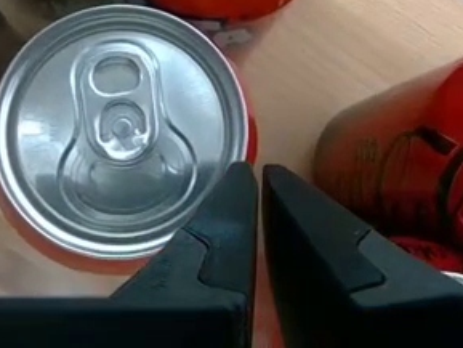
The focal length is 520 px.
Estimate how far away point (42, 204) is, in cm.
10.6
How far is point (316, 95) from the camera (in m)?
0.244
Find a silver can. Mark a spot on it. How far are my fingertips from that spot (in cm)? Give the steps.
Where the fingertips would meet: at (269, 190), depth ~ 10.9 cm
Silver can: at (120, 127), depth ~ 11.0 cm
Forward = object depth - fingertip depth = 11.0 - 10.9 = 0.1 cm
Right of the fingertips ~ -3.1 cm
Down from the fingertips ~ -1.3 cm
Total distance = sqrt(forward**2 + right**2 + down**2) = sqrt(0.1**2 + (-3.1)**2 + (-1.3)**2) = 3.4 cm
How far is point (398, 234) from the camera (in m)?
0.157
